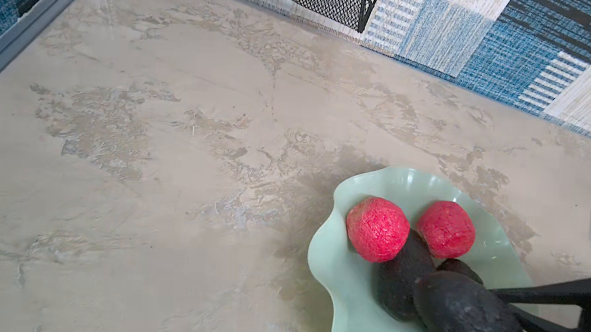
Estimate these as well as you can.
Q: On the screen, to get to the dark bumpy avocado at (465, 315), which vertical direction does the red fruit at (378, 226) need to take?
A: Down
Q: In terms of width, is the red fruit at (378, 226) larger than 0.04 m?
A: Yes
Q: left or right: which way should the dark bumpy avocado move to be centred horizontally in the shot?
A: Left
